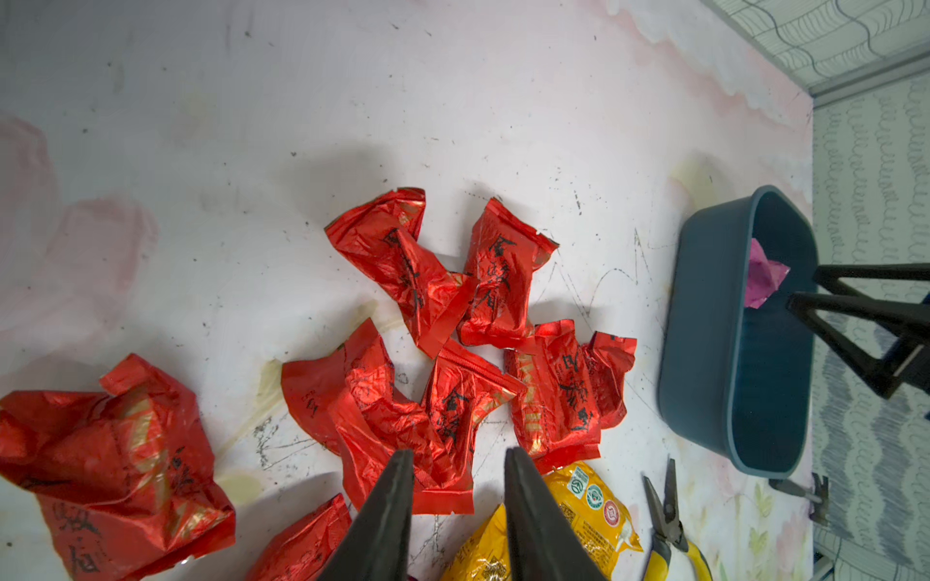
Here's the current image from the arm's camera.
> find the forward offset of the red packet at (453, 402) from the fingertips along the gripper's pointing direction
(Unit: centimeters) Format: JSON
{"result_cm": 8.3}
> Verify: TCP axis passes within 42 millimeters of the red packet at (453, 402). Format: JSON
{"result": false}
